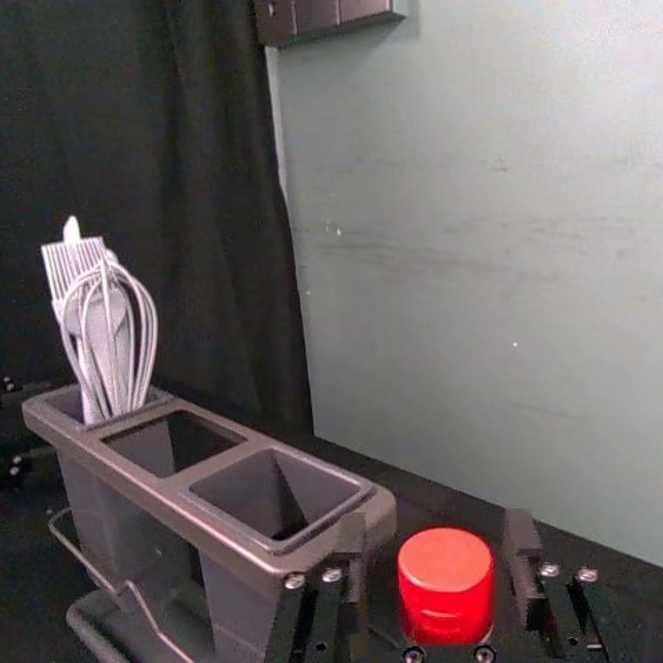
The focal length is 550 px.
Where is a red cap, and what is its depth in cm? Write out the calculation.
Location: (444, 565)
Edge pixels: (399, 585), (493, 585)
Size in the image = 493 - 399 = 94 px
Actual size ≈ 2.5 cm
Distance = focal length · actual size / size in the image = 550 · 2.5 / 94 = 14.6 cm
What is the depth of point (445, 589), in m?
0.14
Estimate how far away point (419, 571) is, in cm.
14.2
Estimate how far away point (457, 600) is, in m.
0.14
